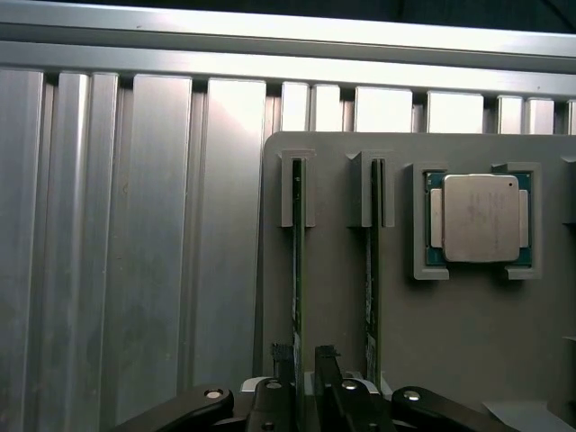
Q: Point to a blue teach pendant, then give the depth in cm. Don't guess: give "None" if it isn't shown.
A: None
Q: How far away from the viewer does the processor chip sit? Don't guess: give "None" if it isn't shown.
A: Approximately 17.0 cm.
Q: Give the pixel coordinates of a grey holder. Don't guess: give "None" if it isn't shown.
A: (342,297)
Q: What's the range from the camera to the point at (265,403)?
A: Approximately 8.6 cm.
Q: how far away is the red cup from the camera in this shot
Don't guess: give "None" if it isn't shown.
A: None
